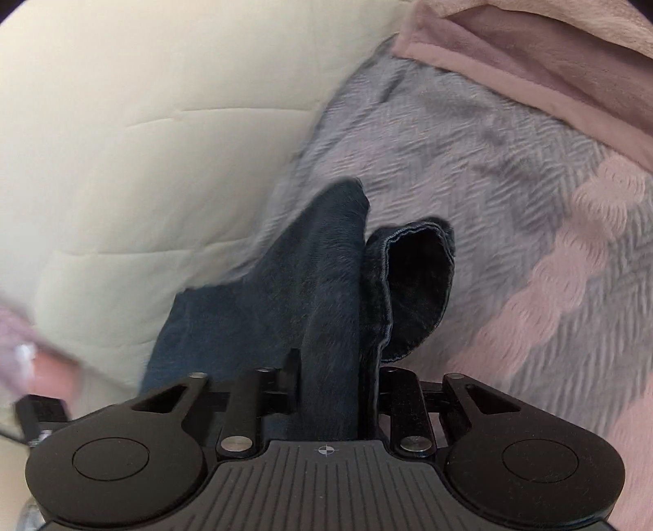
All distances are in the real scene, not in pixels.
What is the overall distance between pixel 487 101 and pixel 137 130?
0.381 meters

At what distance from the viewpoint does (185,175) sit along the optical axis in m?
0.320

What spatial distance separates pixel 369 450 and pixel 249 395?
37 millimetres

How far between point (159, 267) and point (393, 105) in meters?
0.345

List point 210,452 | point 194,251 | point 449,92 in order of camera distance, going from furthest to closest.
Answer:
point 194,251
point 449,92
point 210,452

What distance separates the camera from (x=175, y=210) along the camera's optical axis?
0.336 metres

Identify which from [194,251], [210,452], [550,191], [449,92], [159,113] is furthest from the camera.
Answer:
[194,251]

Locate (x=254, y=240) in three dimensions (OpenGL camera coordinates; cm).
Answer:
(-8.0, 4.8, -34.1)

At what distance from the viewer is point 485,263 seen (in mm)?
168

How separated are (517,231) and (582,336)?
7.5 centimetres

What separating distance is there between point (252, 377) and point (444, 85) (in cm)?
27.8

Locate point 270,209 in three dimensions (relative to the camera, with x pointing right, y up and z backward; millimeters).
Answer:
(-60, 82, -331)

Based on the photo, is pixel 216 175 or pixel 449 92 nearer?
pixel 449 92

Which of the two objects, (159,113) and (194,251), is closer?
(159,113)

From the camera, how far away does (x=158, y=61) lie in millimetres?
264

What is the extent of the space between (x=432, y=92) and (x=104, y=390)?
73.6cm

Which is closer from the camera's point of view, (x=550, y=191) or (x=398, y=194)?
(x=550, y=191)

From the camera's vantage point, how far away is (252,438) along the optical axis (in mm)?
58

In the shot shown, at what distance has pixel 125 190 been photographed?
313mm

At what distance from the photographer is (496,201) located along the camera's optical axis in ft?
0.564

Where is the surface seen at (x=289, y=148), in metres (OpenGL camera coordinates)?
(-0.039, 0.155, -0.328)

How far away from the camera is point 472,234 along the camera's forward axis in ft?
0.587

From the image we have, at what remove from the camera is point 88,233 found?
32.5 centimetres
